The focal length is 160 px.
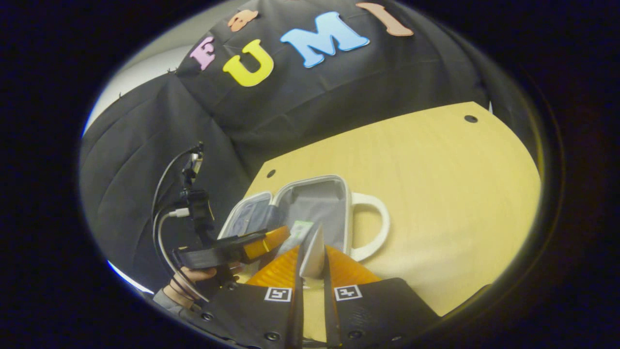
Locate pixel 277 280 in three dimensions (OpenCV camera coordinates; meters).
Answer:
(-0.022, 0.076, 0.080)

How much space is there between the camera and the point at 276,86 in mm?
671

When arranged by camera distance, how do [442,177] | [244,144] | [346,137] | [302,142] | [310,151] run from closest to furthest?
[442,177] < [346,137] < [310,151] < [302,142] < [244,144]

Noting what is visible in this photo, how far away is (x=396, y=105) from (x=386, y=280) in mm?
798

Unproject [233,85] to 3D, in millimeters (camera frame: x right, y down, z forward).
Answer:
(-470, -647, 694)

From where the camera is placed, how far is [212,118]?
903mm

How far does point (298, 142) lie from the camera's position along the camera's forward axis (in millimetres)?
900

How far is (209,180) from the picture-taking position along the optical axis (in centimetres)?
97.4

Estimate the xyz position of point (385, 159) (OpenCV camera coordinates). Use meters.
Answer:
(0.217, -0.065, 0.411)

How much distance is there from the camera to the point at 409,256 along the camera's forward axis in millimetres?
203

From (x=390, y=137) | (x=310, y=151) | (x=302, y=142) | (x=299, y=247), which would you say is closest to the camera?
(x=299, y=247)

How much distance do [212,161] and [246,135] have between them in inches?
13.71

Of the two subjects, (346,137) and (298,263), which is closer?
(298,263)

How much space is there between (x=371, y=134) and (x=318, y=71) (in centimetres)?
44.0

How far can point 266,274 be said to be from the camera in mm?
87

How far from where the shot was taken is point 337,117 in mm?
733

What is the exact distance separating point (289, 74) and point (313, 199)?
0.702m

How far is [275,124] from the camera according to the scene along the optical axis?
0.848 meters

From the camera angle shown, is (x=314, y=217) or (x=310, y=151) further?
(x=310, y=151)

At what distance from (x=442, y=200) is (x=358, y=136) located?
427mm

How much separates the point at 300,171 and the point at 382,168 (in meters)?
0.314

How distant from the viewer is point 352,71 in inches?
20.76

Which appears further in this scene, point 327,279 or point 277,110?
point 277,110
